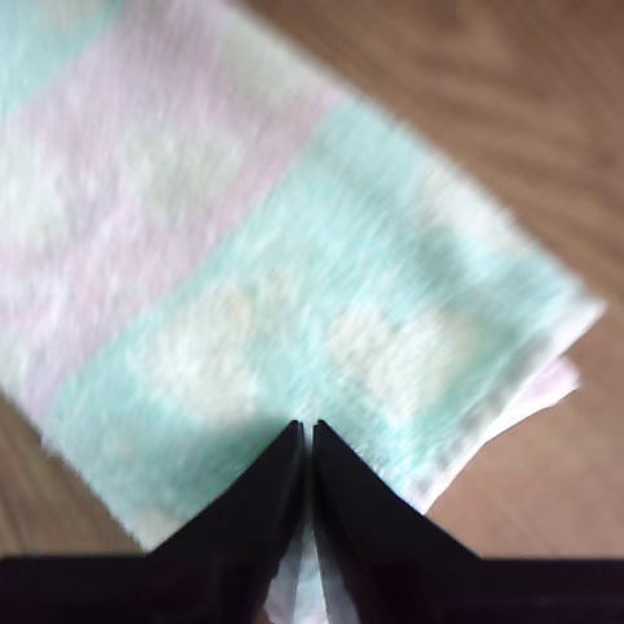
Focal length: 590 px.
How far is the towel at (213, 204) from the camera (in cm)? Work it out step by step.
Real span: about 12.9 cm
Edge pixels: (19, 407), (334, 79)
Apparent span = sqrt((334 - 19)^2 + (407 - 79)^2) = 455 px
Distance = focal length * real span / apparent span = 590 * 12.9 / 455 = 16.7 cm
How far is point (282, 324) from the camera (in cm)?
15.2
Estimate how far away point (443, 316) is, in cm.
14.8
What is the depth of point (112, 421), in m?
0.150
